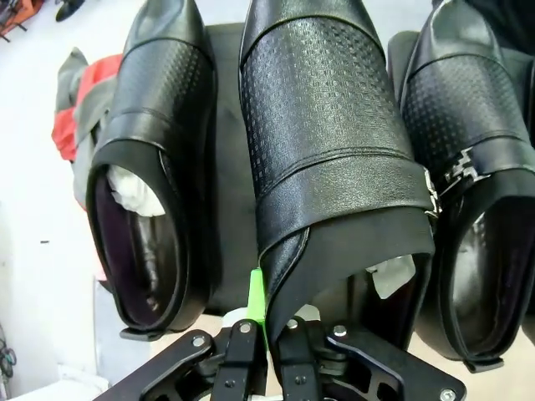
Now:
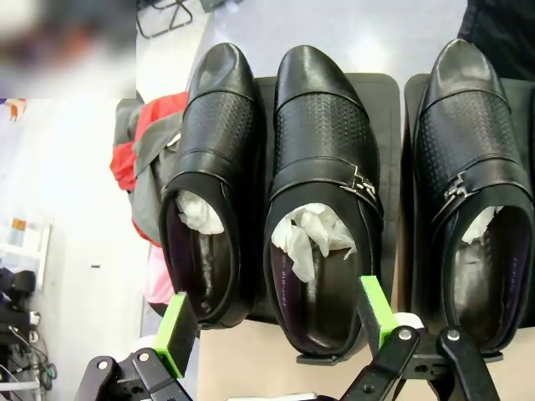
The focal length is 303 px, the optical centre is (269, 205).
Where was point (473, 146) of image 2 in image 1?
[479, 119]
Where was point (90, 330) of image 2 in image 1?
[43, 310]
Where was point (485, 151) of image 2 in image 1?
[493, 127]
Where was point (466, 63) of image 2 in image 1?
[463, 22]
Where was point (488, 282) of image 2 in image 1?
[482, 274]
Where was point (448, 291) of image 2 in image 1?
[447, 292]
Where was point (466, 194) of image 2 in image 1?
[475, 177]
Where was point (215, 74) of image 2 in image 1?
[157, 20]
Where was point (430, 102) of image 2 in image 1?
[421, 63]
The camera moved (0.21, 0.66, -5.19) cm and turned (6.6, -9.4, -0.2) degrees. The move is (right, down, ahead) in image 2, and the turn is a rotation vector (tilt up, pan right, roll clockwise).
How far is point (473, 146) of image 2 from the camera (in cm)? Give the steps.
In image 1: (479, 119)
Lens distortion: too large to triangulate
Depth by eye: about 18.0 cm
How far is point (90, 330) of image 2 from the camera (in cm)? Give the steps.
In image 1: (43, 310)
Lens distortion: too large to triangulate
Depth by eye: about 154.0 cm
